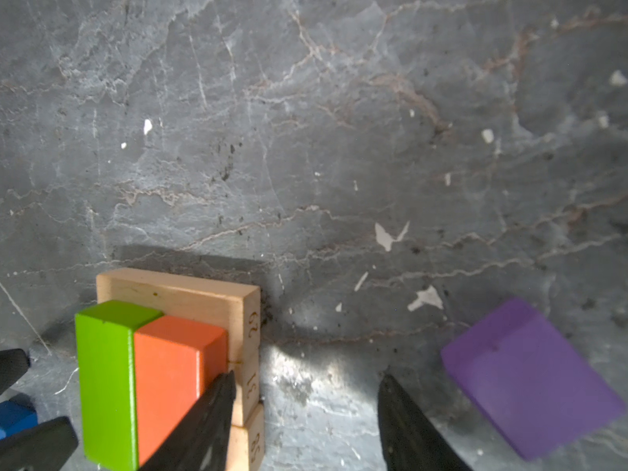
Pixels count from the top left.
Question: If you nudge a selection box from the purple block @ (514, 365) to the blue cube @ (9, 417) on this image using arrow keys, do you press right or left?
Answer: left

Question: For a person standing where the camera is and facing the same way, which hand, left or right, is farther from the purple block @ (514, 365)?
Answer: left

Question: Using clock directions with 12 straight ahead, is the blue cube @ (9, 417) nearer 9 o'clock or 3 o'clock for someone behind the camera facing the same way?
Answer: 9 o'clock

